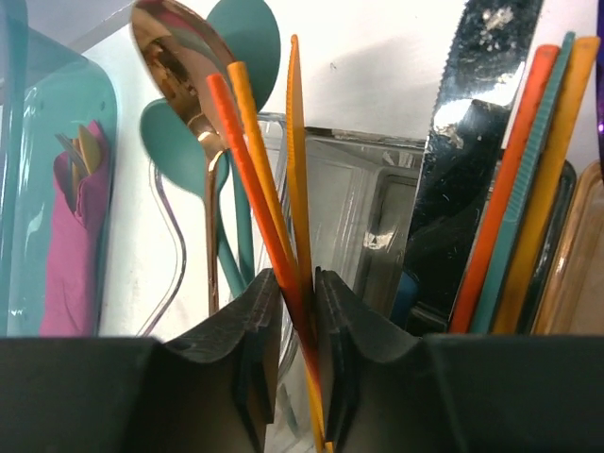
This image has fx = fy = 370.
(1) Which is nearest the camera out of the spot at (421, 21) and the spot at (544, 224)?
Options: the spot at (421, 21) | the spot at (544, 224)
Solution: the spot at (544, 224)
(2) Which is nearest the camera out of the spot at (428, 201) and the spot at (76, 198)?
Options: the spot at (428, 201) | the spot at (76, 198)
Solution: the spot at (428, 201)
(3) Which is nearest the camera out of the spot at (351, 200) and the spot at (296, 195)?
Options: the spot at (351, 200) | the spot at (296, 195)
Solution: the spot at (296, 195)
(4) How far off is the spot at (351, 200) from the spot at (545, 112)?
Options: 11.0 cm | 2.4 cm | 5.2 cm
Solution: 11.0 cm
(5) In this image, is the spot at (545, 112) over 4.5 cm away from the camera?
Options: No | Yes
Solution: Yes
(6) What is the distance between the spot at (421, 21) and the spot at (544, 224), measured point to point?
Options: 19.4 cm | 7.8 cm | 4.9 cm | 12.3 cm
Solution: 12.3 cm
